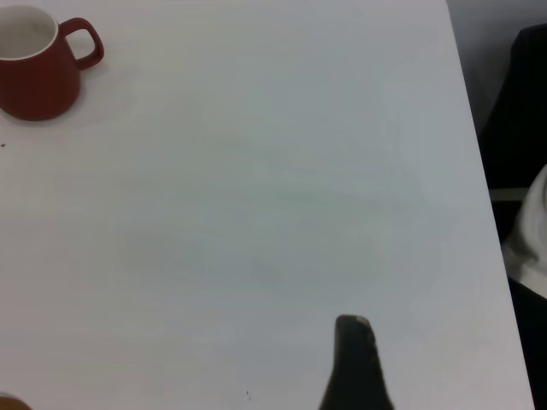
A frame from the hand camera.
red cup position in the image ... (38, 72)
